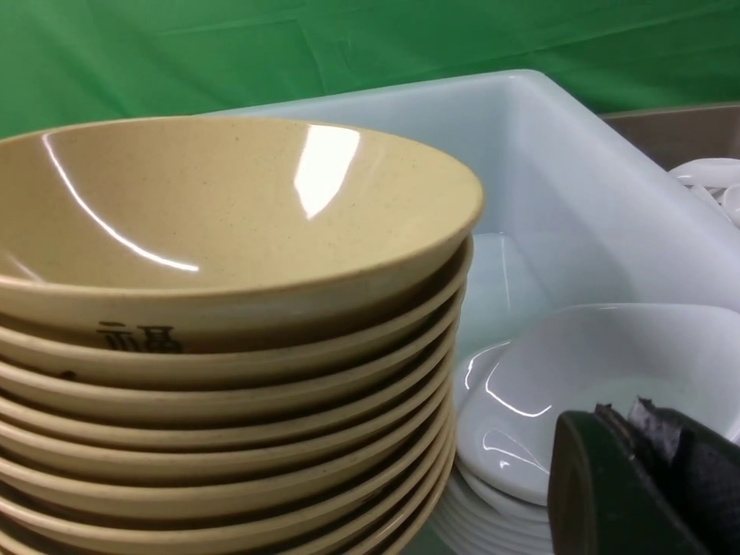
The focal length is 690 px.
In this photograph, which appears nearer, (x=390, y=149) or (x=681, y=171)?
(x=390, y=149)

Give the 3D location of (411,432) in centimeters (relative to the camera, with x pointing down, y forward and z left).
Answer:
(5.3, 23.8, -1.4)

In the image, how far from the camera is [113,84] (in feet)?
2.014

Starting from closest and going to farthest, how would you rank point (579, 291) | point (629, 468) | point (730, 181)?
point (629, 468), point (579, 291), point (730, 181)

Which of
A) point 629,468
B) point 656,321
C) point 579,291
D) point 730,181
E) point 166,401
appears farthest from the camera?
point 730,181

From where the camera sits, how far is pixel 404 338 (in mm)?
225

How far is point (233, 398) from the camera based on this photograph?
0.196 metres

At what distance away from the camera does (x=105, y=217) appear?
330 mm

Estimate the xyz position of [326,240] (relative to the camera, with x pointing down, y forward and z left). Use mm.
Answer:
(-18, 335, 21)

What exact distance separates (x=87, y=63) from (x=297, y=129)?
0.339 meters

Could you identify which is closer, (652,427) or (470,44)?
(652,427)

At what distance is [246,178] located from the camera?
13.97 inches

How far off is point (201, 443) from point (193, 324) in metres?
0.039

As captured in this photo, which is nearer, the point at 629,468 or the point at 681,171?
the point at 629,468

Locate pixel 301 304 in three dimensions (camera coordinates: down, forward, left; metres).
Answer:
(0.008, 0.192, 0.019)

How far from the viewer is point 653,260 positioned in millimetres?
374

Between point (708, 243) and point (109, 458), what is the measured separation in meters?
0.271

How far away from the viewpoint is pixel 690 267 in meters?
0.337

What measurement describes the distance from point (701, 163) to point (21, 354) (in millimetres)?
584

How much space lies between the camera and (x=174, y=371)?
191 millimetres

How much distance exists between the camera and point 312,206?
34.8 cm

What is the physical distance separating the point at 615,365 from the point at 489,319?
213mm

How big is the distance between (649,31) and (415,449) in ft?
1.746
